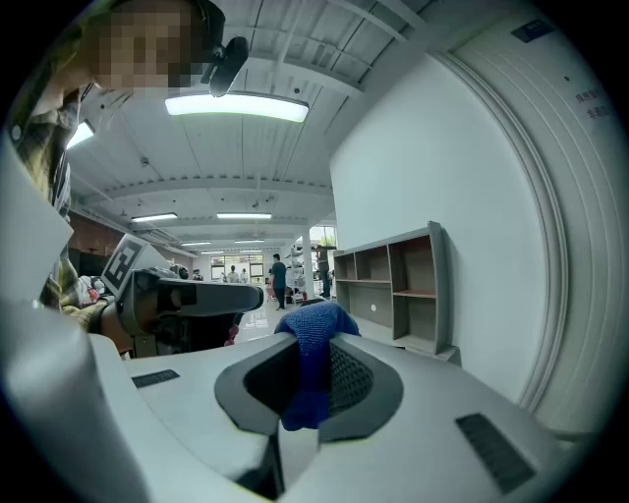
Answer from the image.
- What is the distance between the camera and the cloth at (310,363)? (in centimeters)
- 8.4 centimeters
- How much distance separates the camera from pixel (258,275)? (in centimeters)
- 477.7 centimeters
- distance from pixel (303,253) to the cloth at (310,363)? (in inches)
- 173.4 inches
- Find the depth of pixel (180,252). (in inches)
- 167.1 inches
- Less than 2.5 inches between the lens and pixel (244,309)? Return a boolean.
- false
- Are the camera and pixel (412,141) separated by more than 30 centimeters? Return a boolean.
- true
